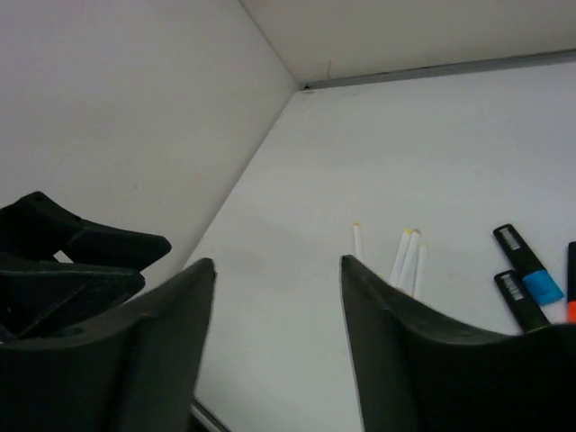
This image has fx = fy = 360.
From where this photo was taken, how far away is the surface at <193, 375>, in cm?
11.5 cm
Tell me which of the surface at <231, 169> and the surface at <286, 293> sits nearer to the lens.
the surface at <286, 293>
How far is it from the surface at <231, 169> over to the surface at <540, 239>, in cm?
62.6 cm
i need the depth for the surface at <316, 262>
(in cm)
58.3 cm
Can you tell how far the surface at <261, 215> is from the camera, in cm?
72.5 cm
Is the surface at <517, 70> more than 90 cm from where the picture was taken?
no
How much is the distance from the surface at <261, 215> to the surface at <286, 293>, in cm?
20.0 cm
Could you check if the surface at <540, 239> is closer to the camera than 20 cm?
no
